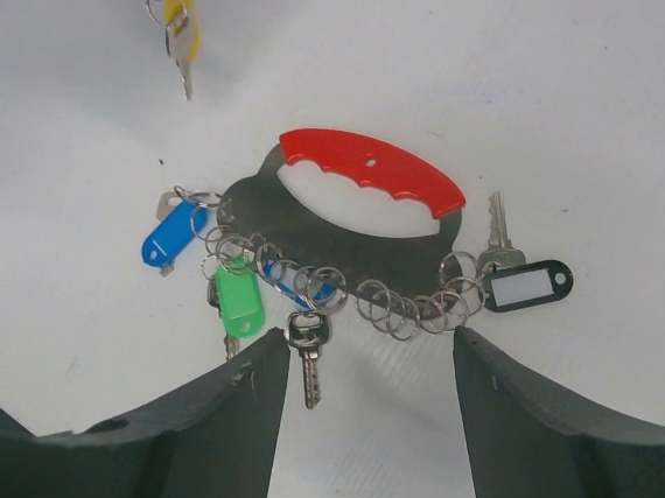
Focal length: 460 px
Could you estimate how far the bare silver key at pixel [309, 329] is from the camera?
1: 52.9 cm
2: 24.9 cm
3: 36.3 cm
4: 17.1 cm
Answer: 2
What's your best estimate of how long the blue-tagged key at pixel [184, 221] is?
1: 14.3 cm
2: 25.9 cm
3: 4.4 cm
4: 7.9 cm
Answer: 3
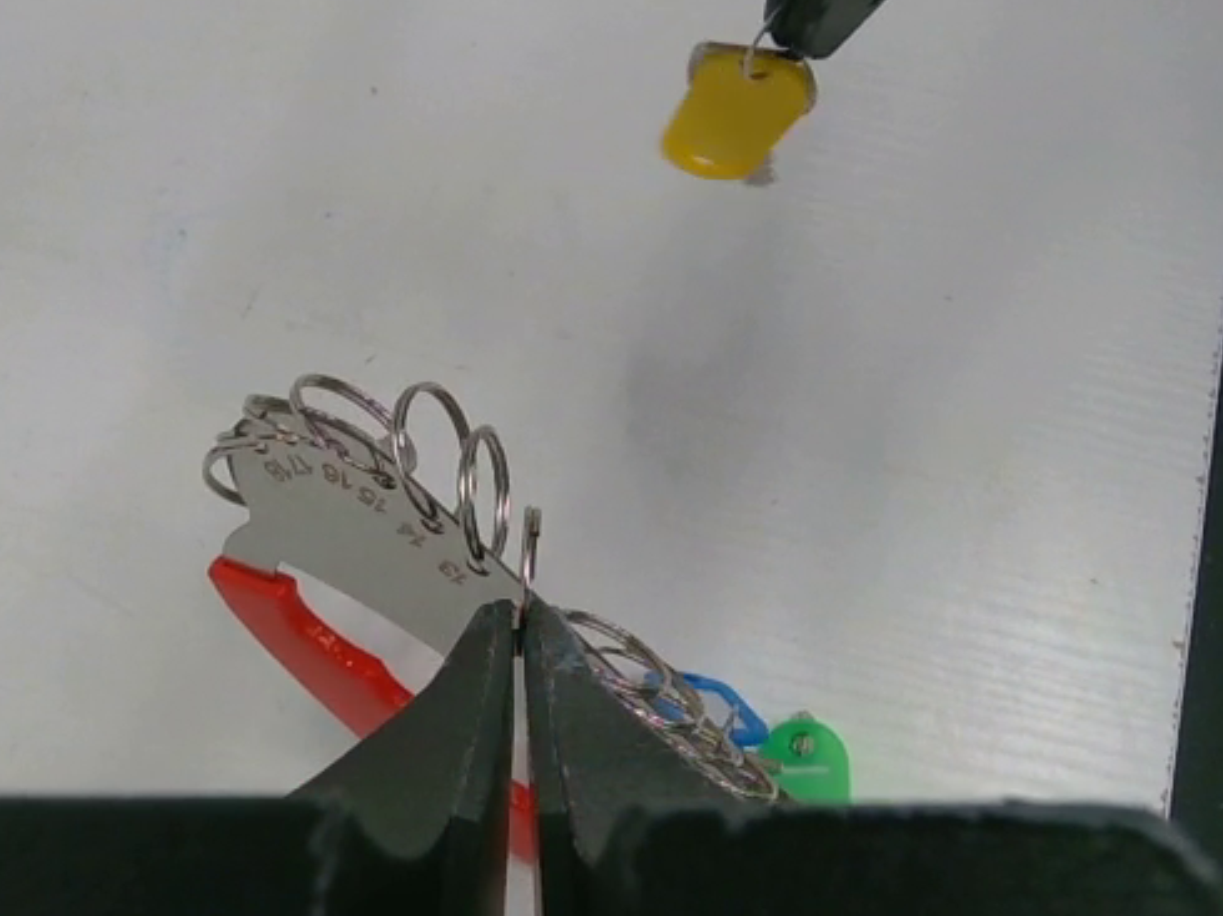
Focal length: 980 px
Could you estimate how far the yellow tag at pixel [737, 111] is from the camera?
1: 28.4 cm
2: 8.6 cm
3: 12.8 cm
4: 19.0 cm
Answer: 4
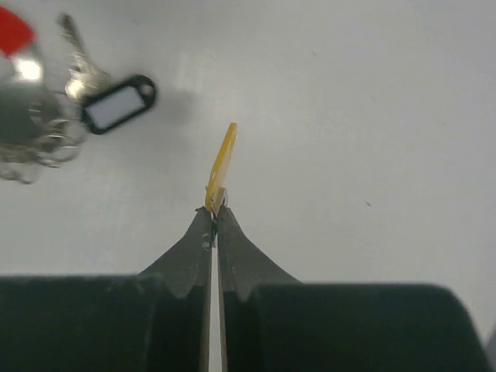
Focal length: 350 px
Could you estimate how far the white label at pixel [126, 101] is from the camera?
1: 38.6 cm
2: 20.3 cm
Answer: 2
